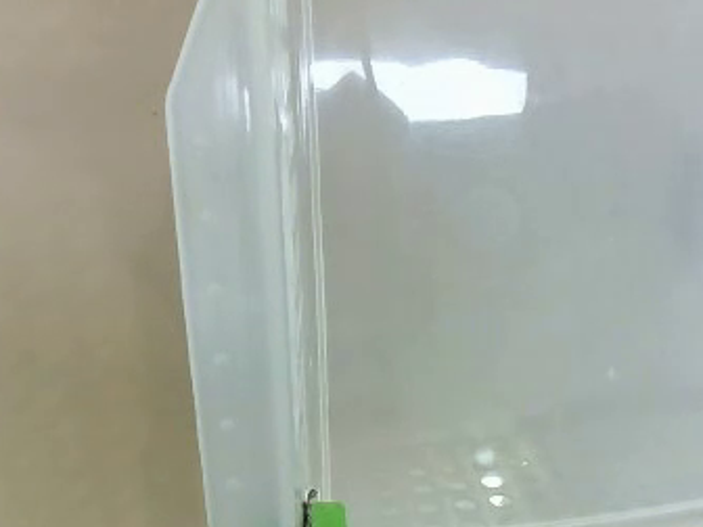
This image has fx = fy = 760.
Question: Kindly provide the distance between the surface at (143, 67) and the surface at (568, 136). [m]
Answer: 0.111 m

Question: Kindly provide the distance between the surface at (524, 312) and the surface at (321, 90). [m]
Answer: 0.079 m

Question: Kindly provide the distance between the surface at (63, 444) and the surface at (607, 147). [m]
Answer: 0.181 m

